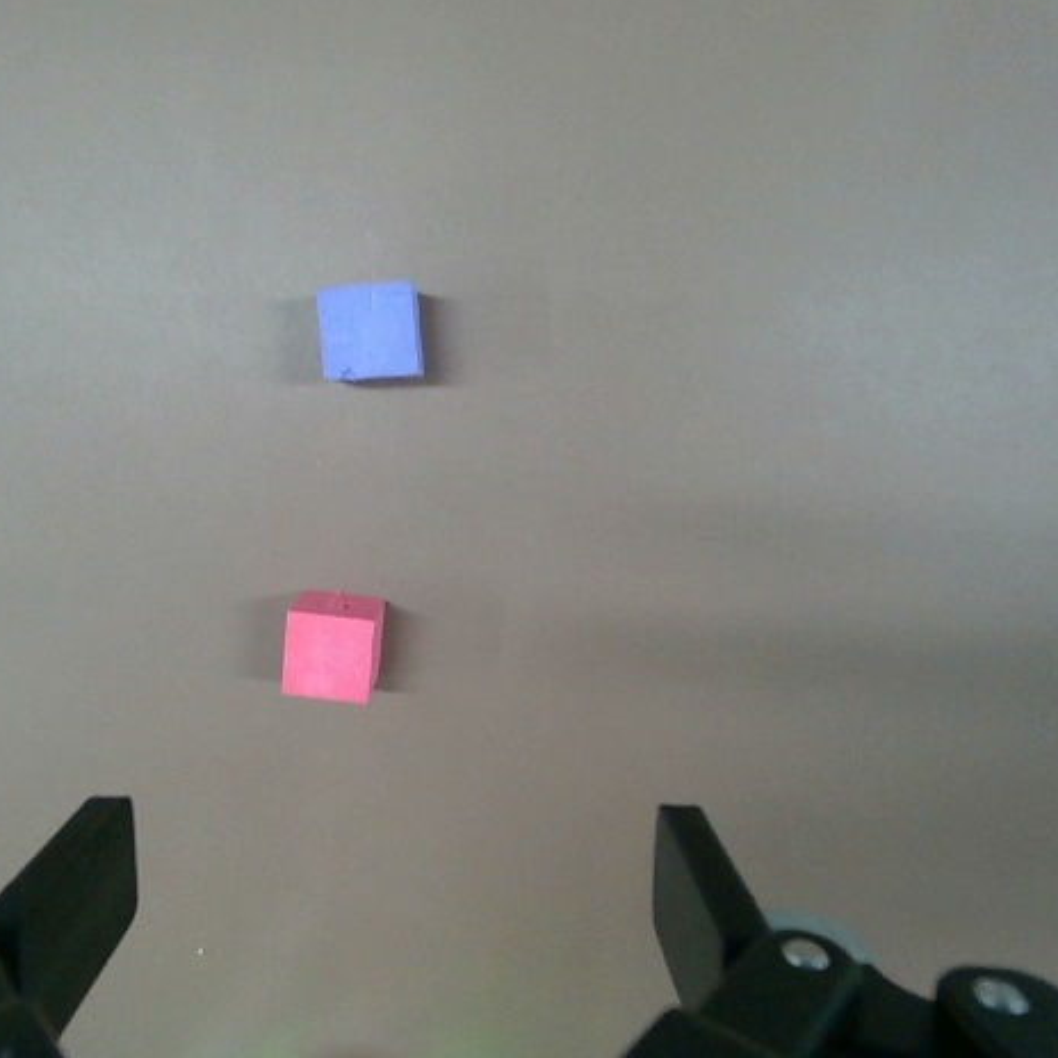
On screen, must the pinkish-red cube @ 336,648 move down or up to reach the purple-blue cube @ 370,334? up
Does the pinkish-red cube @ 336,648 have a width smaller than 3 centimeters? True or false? false
